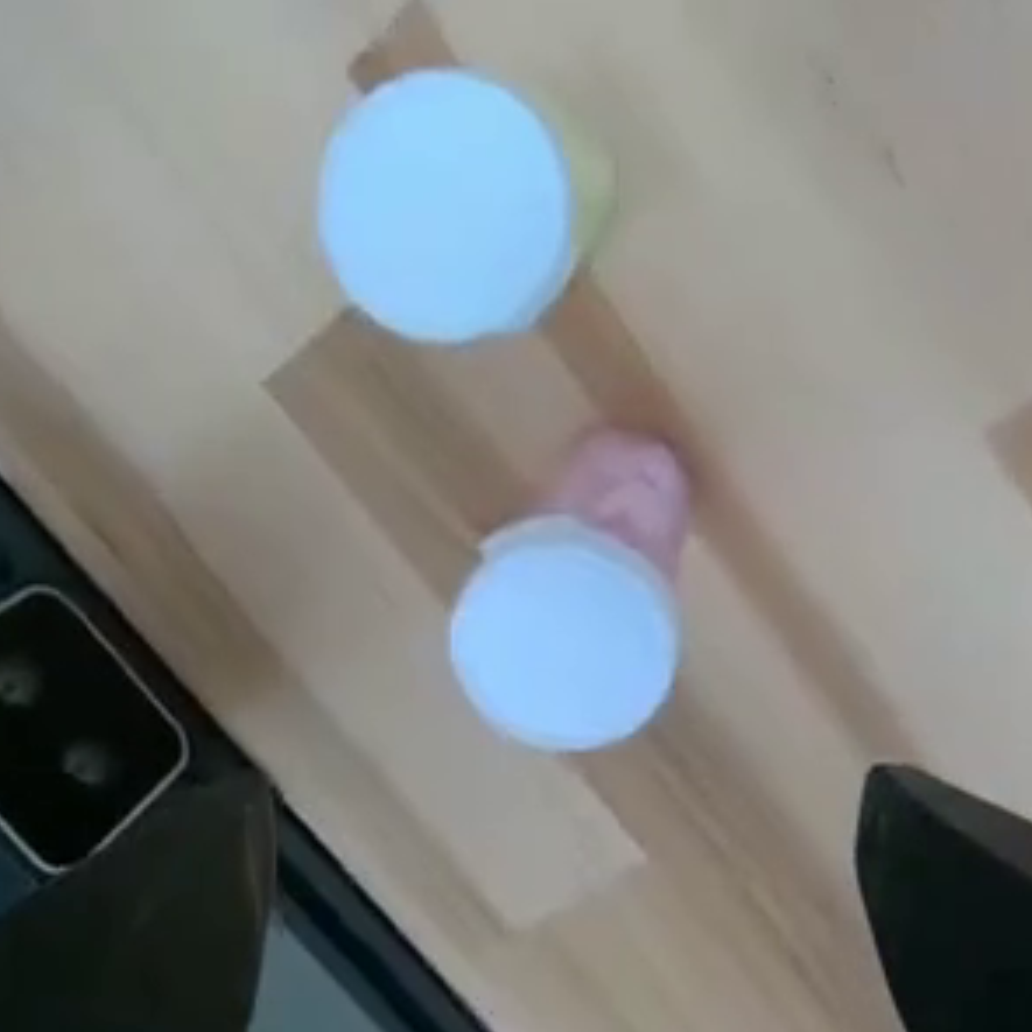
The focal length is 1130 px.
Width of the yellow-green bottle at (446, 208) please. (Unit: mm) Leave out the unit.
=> 27
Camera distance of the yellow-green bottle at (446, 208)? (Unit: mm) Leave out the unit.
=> 111
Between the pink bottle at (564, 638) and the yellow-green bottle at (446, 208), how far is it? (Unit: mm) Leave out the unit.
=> 47
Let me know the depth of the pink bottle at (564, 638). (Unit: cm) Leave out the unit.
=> 12.6
